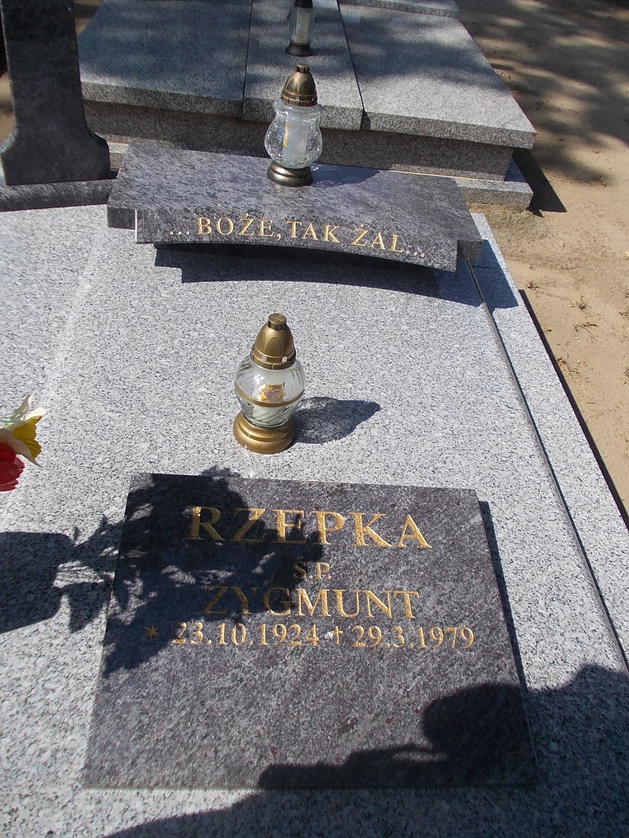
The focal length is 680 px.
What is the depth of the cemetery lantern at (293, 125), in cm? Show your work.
Edges: (298, 64), (298, 186)
True span: about 28.6 cm
Span in pixels = 186 - 64 = 122 px
Depth = focal length * true span / span in pixels = 680 * 28.6 / 122 = 159.4 cm
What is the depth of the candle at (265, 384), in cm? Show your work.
Edges: (277, 313), (262, 453)
True span: about 24.5 cm
Span in pixels = sqrt((277 - 262)^2 + (453 - 313)^2) = 141 px
Depth = focal length * true span / span in pixels = 680 * 24.5 / 141 = 118.2 cm
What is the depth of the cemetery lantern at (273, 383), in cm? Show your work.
Edges: (272, 313), (267, 454)
True span: about 24.4 cm
Span in pixels = sqrt((272 - 267)^2 + (454 - 313)^2) = 141 px
Depth = focal length * true span / span in pixels = 680 * 24.4 / 141 = 117.7 cm
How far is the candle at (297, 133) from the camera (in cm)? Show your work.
Edges: (298, 64), (297, 187)
True span: about 28.7 cm
Span in pixels = sqrt((298 - 297)^2 + (187 - 64)^2) = 123 px
Depth = focal length * true span / span in pixels = 680 * 28.7 / 123 = 158.7 cm
